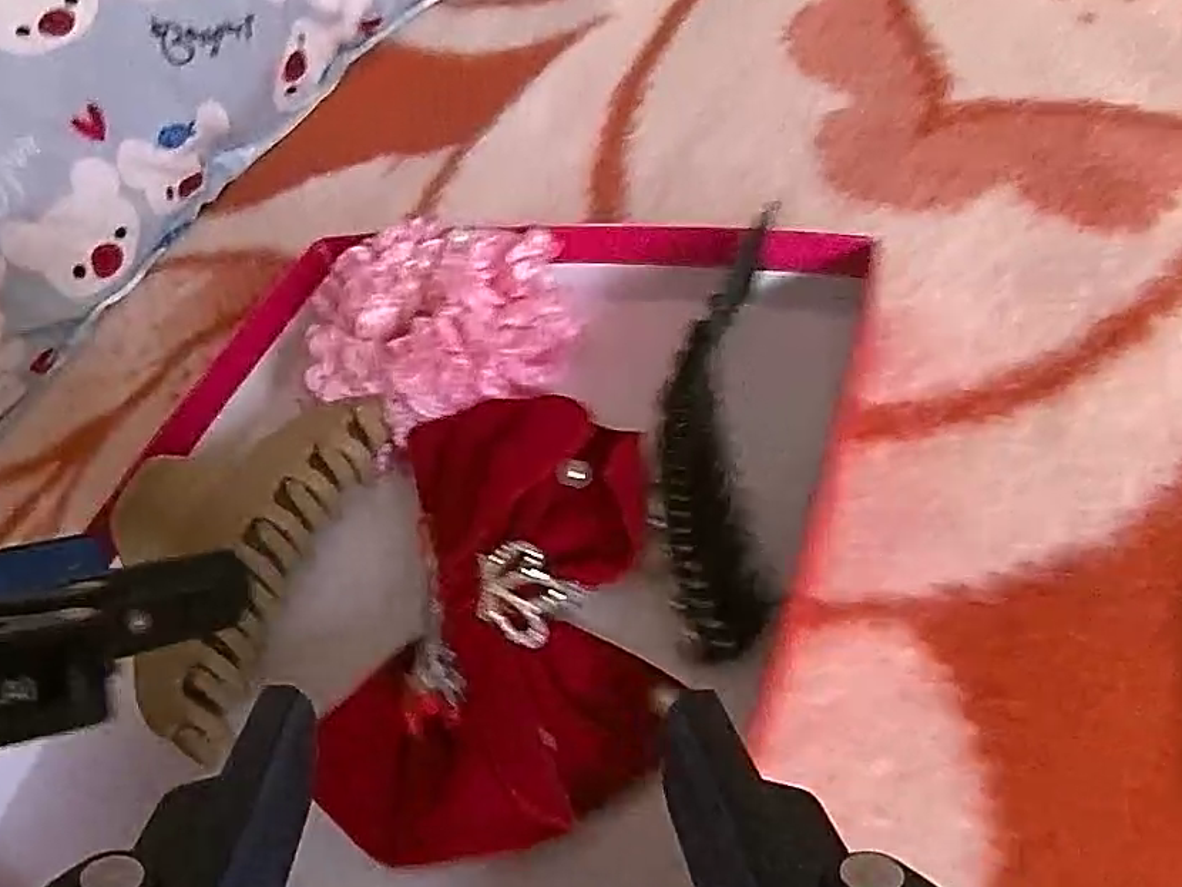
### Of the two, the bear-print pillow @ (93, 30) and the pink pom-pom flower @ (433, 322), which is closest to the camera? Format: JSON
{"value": "pink pom-pom flower"}

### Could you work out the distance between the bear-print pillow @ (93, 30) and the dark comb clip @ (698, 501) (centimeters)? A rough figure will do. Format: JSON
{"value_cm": 38}

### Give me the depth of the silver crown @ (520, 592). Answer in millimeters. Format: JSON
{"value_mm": 207}

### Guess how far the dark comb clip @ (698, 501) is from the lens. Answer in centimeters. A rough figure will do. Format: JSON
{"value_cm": 20}

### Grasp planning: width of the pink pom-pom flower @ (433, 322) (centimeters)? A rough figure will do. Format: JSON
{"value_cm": 8}

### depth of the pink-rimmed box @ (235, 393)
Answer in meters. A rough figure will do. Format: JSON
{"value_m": 0.31}

